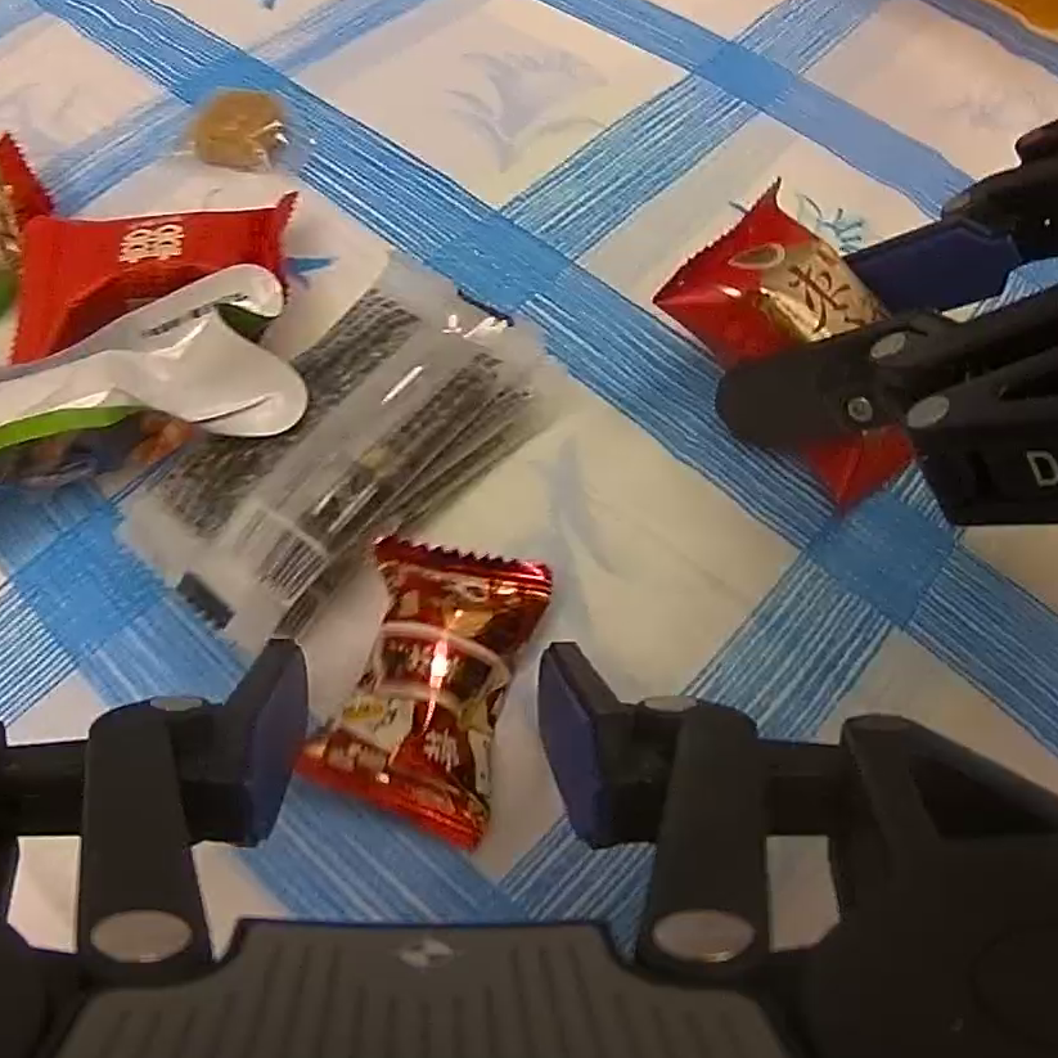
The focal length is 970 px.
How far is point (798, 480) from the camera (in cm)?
19.6
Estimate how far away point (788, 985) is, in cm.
5.5
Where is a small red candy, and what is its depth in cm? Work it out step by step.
Position in the image: (435, 669)
Edges: (389, 813), (466, 553)
Apparent span = sqrt((466 - 389)**2 + (813 - 553)**2) = 271 px
True span ~ 4.9 cm
Distance from the camera = focal length * true span / apparent span = 970 * 4.9 / 271 = 17.5 cm
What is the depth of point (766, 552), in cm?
18.7
